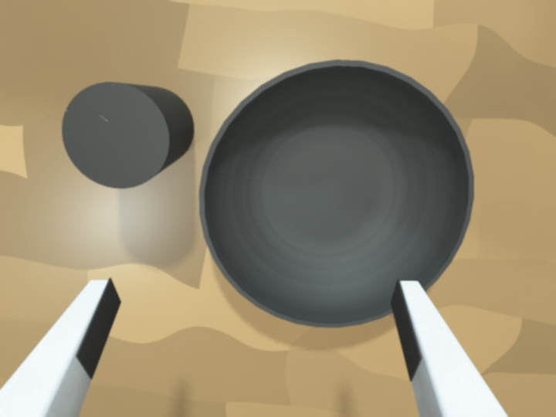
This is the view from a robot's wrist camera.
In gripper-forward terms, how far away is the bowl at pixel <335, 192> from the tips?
11.6 centimeters
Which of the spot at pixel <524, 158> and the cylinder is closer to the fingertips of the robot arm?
the cylinder
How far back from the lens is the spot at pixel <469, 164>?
22.2 centimeters
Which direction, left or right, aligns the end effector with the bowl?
right
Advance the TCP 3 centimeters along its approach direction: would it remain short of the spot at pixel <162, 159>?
yep
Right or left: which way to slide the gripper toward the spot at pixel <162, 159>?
left
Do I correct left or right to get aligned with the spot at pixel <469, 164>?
right
